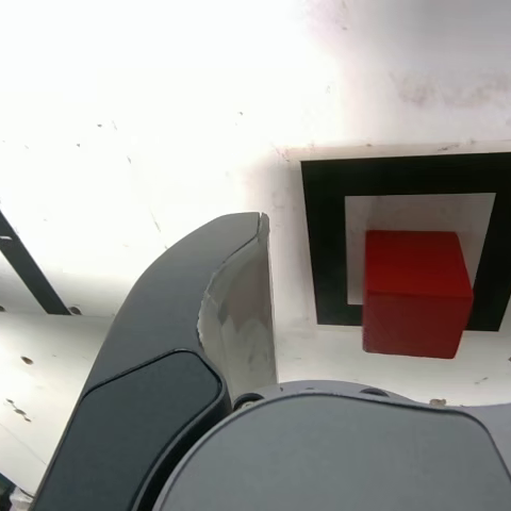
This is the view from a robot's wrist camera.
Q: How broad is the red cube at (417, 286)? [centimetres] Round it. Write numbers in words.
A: four centimetres
